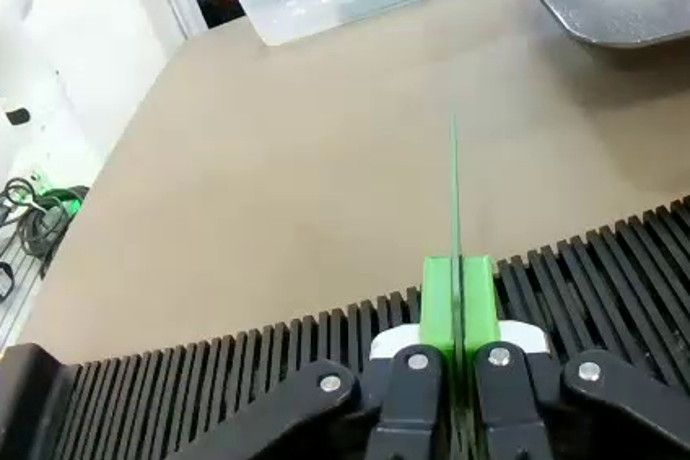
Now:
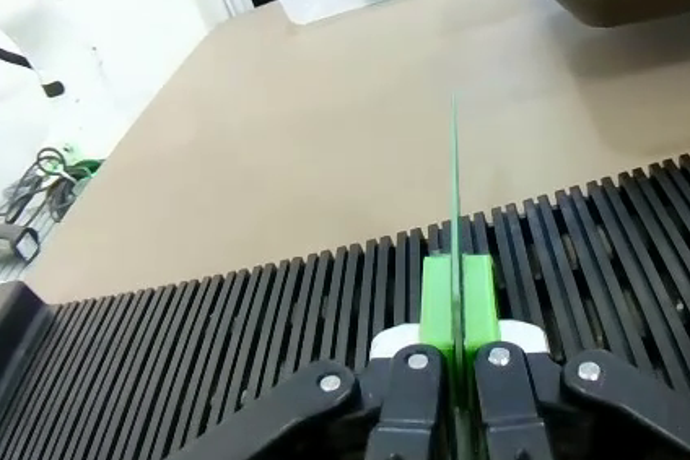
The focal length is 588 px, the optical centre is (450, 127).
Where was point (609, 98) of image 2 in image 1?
[611, 128]
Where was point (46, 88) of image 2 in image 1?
[10, 116]
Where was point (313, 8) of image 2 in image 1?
[284, 28]
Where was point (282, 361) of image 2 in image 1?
hidden
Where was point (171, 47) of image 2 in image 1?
[123, 62]
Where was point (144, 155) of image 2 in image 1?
[129, 190]
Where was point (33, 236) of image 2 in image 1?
[7, 271]
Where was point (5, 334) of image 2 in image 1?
[27, 402]
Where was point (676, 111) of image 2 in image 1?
[678, 140]
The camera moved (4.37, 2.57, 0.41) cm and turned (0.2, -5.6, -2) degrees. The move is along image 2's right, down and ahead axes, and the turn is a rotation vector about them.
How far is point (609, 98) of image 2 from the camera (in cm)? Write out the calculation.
Same point in image 1: (611, 128)
Lens distortion: small
Without the rotation = (611, 128) rotated by (-0.2, 5.6, 2) degrees = (675, 137)
Parallax in x = 675 - 609 = 66 px
Pixels from centre = 675 - 450 = 225 px
Depth = (focal length × move right - pixels from centre × move ahead) / parallax = (588 × 4.37 - 225 × 0.41) / 66 = (2569.56 - 92.25) / 66 = 2477.31 / 66 = 37.5 cm
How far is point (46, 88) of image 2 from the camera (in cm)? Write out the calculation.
Same point in image 1: (10, 116)
Lens distortion: too large to triangulate
Depth ≈ 79.6 cm
